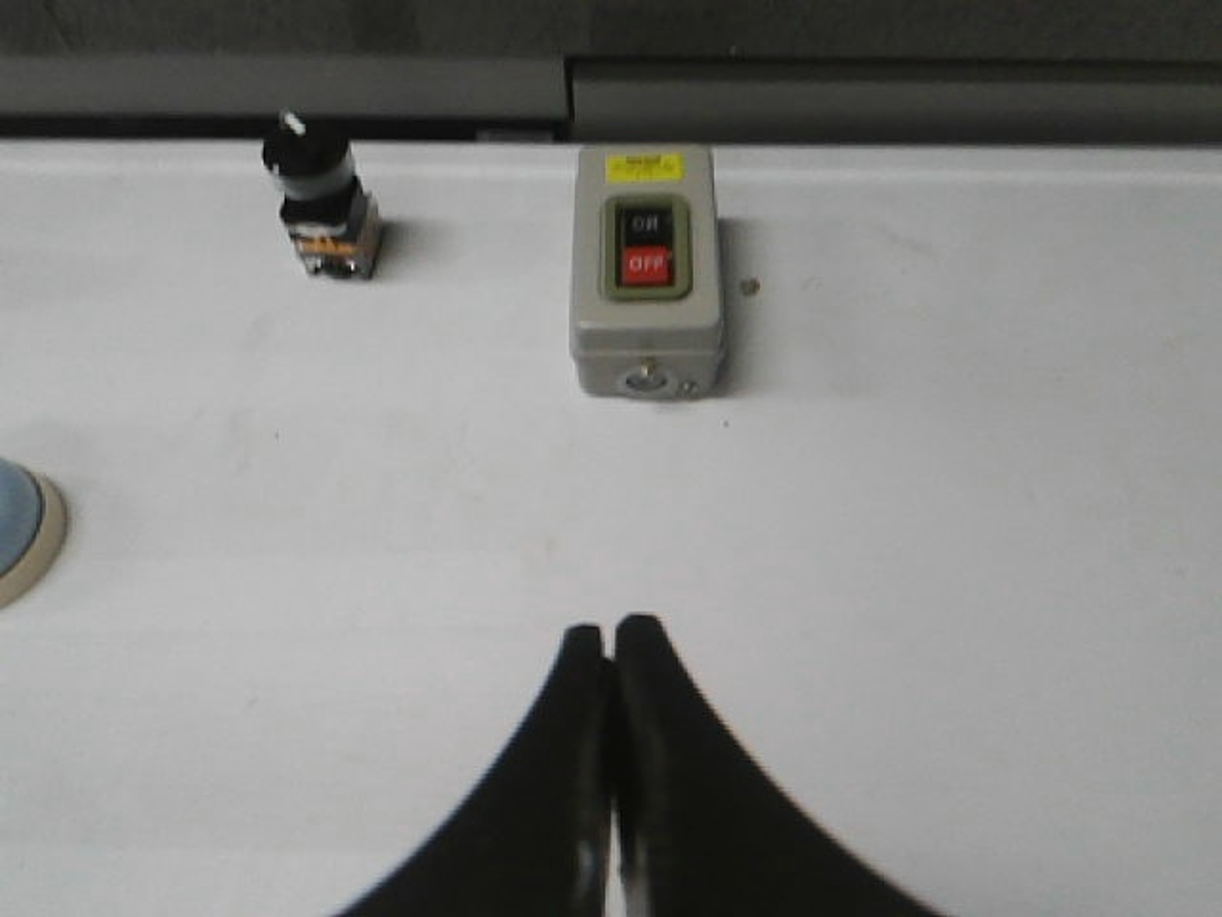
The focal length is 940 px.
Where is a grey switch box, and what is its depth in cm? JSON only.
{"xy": [646, 316], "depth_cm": 35.1}
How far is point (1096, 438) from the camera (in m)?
0.377
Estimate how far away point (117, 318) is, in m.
0.415
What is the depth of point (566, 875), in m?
0.065
